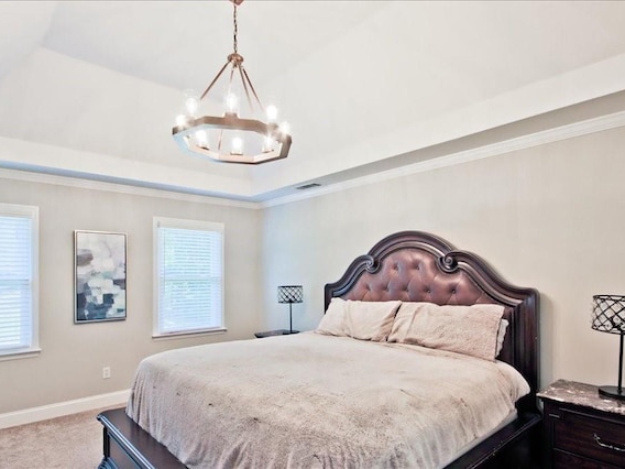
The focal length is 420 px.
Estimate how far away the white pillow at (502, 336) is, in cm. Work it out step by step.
Opposite edges: (506, 319), (495, 358)
Actual size ≈ 29.0 cm
Size in the image = √((506 − 495)² + (358 − 319)²) = 41 px
Distance = focal length × actual size ÷ size in the image = 420 × 29.0 ÷ 41 = 297.1 cm
